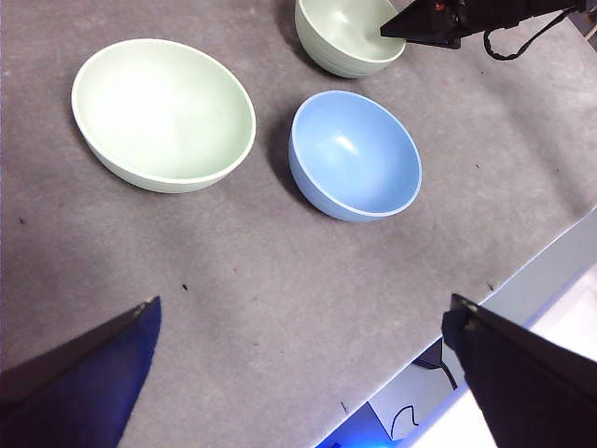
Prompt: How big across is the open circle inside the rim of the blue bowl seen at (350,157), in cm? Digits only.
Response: 13.0

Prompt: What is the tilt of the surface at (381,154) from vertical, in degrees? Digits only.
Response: 37

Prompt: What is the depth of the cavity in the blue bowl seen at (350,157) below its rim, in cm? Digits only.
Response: 4.9

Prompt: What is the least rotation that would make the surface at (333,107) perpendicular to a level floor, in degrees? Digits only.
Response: 26

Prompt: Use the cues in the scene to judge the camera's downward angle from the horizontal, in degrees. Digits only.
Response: 56

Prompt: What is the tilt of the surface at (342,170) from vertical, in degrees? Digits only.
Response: 85

